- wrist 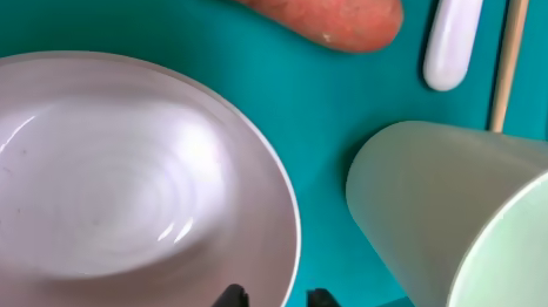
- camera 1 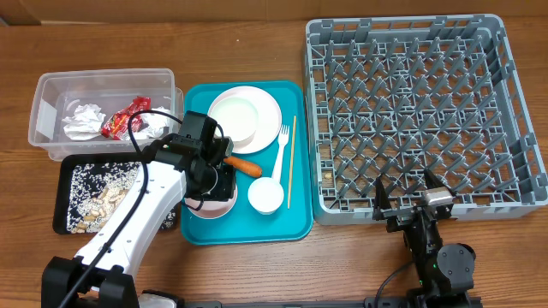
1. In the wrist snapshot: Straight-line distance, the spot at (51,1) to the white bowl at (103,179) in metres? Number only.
0.062
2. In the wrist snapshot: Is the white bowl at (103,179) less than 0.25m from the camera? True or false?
True
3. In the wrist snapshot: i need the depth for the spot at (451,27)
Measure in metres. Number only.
0.160
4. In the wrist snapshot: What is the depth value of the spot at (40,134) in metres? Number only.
0.133
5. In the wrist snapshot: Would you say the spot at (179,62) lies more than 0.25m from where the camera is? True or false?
False
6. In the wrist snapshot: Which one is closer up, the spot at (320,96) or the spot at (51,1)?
spot at (51,1)
